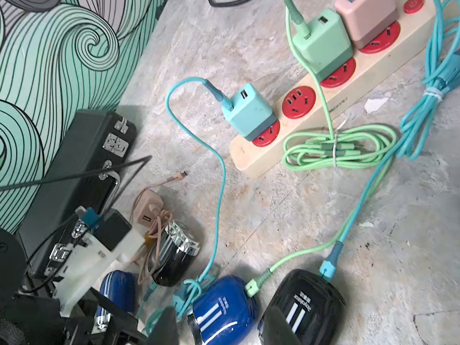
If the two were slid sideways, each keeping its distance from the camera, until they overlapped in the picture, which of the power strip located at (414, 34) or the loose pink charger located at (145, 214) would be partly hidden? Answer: the loose pink charger
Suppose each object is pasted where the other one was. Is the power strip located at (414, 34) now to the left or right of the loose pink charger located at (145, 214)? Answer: left
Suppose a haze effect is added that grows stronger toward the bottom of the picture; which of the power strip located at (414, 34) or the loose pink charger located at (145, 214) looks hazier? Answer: the loose pink charger
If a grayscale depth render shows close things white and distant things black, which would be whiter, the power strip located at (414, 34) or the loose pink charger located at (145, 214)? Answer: the power strip
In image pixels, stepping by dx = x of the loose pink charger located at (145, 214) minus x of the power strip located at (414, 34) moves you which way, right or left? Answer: left
